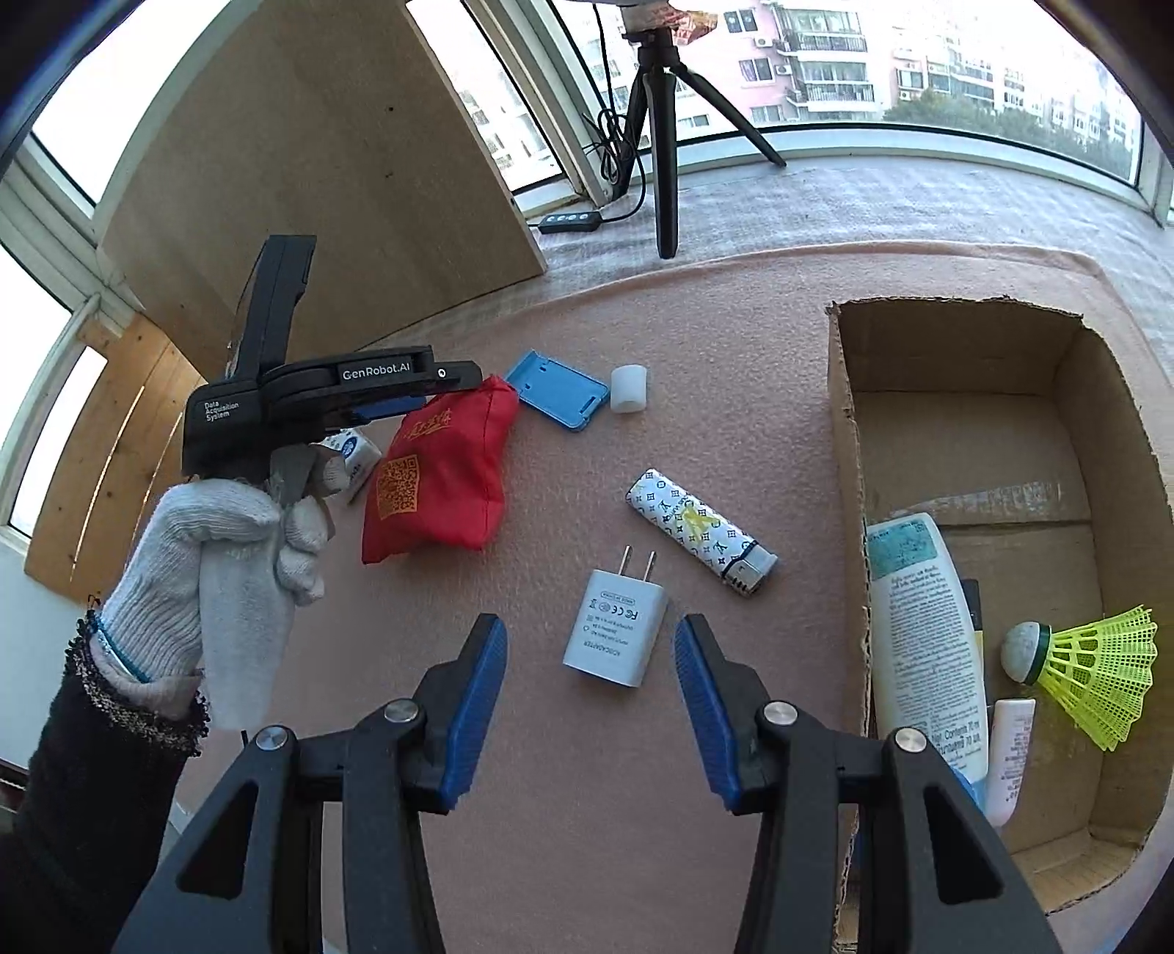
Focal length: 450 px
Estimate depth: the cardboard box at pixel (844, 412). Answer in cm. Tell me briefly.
Looks like 14.9 centimetres.
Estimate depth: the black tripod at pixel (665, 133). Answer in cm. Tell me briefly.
Looks like 24.9 centimetres.
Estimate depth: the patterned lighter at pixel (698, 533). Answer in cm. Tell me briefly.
Looks like 20.9 centimetres.
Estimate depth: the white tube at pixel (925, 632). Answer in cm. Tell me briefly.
Looks like 13.2 centimetres.
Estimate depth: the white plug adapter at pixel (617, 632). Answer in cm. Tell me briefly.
Looks like 19.2 centimetres.
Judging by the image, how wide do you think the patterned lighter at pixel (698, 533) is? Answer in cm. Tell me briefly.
Something like 2.3 centimetres.
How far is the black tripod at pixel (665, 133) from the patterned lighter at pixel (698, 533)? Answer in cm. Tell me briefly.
Straight line: 29.6 centimetres.
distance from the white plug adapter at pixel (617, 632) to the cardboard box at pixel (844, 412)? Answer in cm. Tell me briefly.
Somewhere around 13.1 centimetres.
